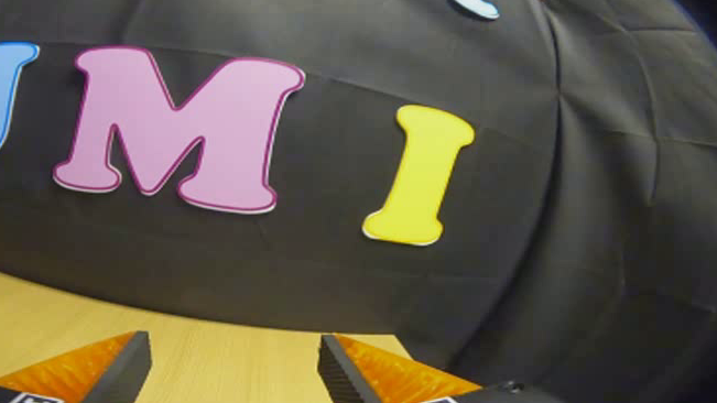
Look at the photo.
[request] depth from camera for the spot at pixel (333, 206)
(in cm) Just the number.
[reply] 58.3
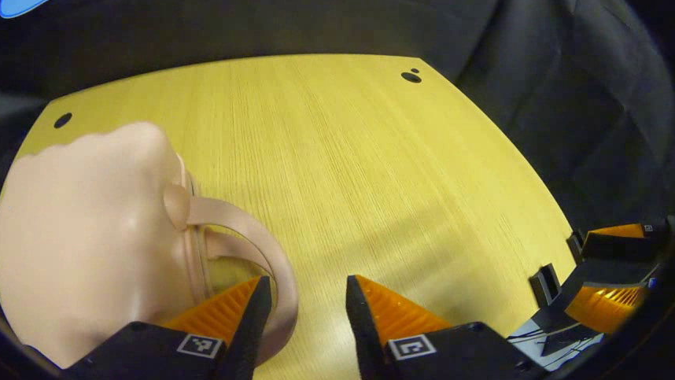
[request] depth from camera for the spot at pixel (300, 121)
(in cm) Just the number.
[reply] 38.7
